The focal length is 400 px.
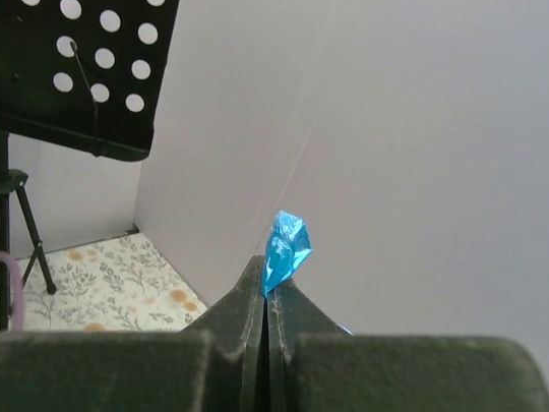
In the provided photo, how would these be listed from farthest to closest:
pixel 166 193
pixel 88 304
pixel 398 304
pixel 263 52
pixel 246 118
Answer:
pixel 166 193
pixel 88 304
pixel 246 118
pixel 263 52
pixel 398 304

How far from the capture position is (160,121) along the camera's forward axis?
94.5 centimetres

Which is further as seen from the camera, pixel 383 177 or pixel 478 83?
pixel 383 177

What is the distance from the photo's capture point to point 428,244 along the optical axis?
0.573 metres

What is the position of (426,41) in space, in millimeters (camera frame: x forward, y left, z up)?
(525, -199, 216)

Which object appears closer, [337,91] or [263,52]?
[337,91]

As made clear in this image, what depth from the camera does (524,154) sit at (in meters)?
0.478

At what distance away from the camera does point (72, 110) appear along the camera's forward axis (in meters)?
0.497

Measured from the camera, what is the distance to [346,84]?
0.613m

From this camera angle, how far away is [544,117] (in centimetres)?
45.8

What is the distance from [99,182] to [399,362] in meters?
1.022

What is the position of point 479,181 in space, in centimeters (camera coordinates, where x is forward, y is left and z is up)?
(51.6, -26.4, 3.1)

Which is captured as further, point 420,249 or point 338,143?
point 338,143

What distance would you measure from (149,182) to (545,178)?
838mm

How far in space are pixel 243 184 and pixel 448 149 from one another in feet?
1.301

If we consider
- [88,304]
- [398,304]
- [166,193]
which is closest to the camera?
[398,304]

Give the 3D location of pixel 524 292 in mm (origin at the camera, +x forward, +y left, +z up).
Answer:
(504, -318, -110)

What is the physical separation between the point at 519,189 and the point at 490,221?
5.2 centimetres

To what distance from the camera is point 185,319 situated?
87.2 centimetres

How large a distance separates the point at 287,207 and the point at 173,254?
0.398 meters

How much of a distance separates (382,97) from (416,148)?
89 mm

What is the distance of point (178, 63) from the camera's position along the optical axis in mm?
863

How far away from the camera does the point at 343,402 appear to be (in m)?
0.030
